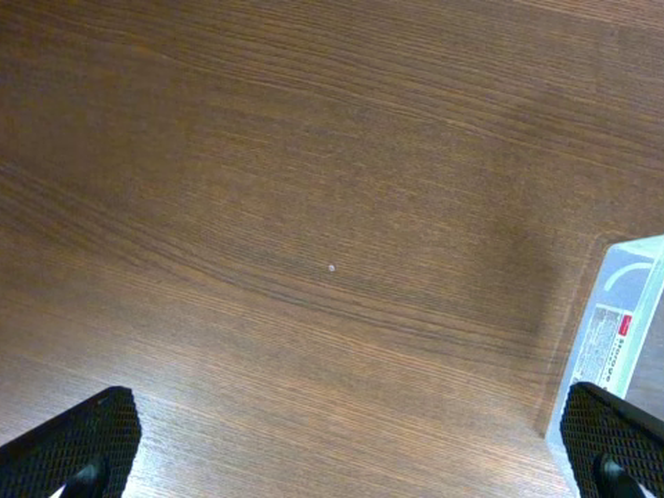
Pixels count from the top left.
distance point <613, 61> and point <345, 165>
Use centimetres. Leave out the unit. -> 21.7
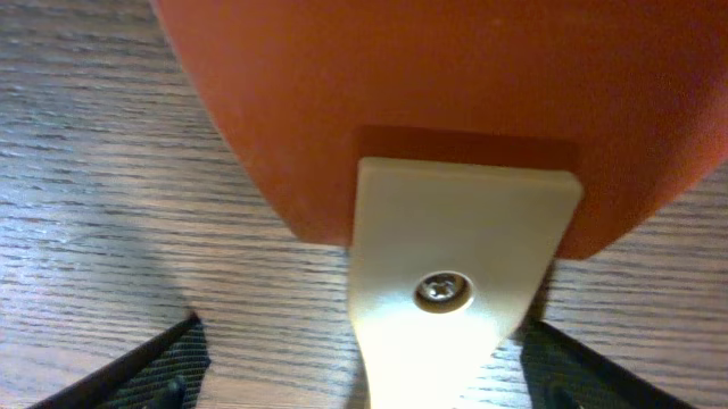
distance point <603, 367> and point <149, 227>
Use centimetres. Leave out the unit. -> 9.4
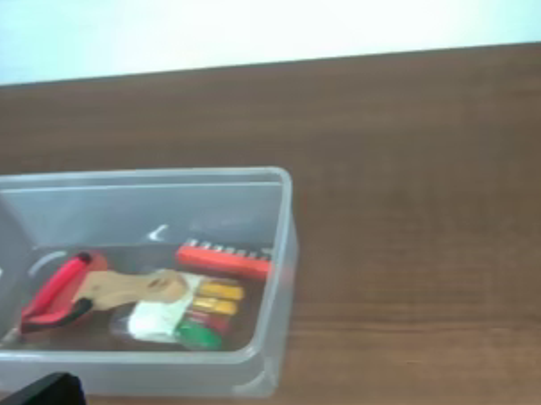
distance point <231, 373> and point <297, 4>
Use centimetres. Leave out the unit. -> 48.9
